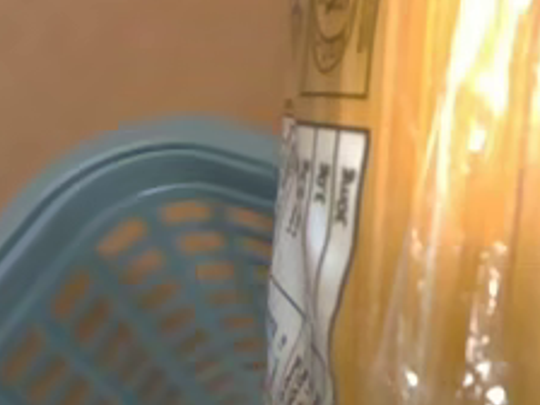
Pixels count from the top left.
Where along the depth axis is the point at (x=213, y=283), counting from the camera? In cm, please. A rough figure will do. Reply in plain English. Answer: That's 44 cm.
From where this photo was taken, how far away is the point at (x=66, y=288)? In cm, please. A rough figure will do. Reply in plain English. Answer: Estimated at 39 cm.
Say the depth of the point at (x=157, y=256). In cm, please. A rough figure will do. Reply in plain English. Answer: It's roughly 42 cm from the lens.
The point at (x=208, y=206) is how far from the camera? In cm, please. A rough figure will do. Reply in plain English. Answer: I'd say 41 cm.
